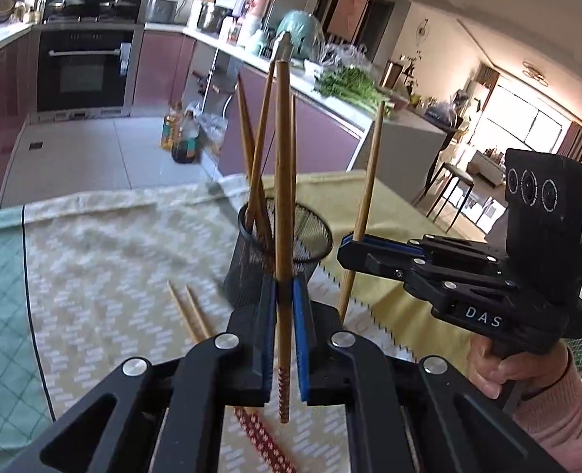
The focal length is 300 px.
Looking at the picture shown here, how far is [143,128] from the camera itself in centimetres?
203.6

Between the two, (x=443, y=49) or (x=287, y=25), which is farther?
(x=443, y=49)

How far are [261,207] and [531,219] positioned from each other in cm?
22.5

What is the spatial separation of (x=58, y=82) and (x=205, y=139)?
51.98 inches

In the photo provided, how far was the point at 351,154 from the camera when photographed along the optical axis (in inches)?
35.71

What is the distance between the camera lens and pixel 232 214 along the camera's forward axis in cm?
40.9

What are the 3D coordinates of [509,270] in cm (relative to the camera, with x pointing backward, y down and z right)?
(-17.1, 2.8, 15.5)

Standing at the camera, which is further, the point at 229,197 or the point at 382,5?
the point at 382,5

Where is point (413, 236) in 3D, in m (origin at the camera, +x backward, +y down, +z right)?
(-0.509, 0.003, 0.219)

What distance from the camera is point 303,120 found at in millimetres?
1041

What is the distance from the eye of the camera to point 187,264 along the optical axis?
0.314 meters

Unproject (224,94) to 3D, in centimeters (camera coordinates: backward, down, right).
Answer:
(-165.3, -85.8, -40.4)

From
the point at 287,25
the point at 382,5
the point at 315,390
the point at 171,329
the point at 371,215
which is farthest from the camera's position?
the point at 382,5

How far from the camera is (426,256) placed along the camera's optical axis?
190 millimetres

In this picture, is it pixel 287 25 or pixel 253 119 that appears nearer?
pixel 253 119

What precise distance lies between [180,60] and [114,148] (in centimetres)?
91.9

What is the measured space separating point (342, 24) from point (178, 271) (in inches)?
172.04

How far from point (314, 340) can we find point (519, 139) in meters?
7.011

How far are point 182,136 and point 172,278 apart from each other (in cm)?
172.9

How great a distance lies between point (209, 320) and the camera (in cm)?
27.3

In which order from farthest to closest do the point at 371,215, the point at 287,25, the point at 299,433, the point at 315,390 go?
the point at 287,25 > the point at 371,215 > the point at 299,433 > the point at 315,390

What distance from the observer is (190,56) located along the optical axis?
1.862 meters

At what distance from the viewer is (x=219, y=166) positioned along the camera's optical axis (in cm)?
169.8
